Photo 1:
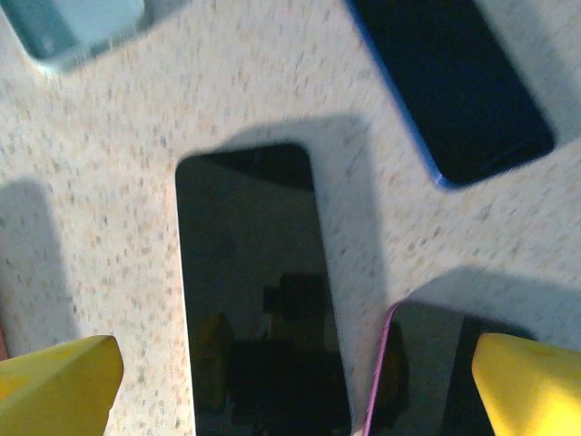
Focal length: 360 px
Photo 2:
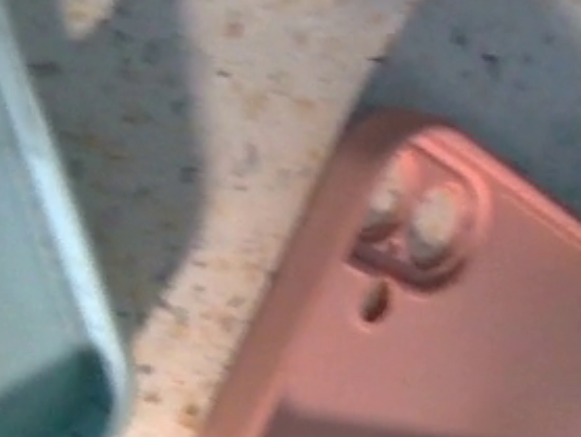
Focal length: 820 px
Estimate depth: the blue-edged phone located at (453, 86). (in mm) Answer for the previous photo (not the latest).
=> 194
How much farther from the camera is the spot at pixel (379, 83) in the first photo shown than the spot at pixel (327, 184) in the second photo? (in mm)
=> 76
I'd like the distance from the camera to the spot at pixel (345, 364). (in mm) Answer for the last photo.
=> 141
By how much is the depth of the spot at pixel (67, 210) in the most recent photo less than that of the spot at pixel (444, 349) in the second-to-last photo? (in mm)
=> 60
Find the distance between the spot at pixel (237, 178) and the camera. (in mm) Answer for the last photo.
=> 120
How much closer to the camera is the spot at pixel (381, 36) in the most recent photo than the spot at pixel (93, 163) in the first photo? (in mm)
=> 62
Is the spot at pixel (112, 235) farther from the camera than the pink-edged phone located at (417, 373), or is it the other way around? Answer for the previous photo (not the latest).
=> spot at pixel (112, 235)
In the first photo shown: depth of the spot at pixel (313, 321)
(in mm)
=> 169
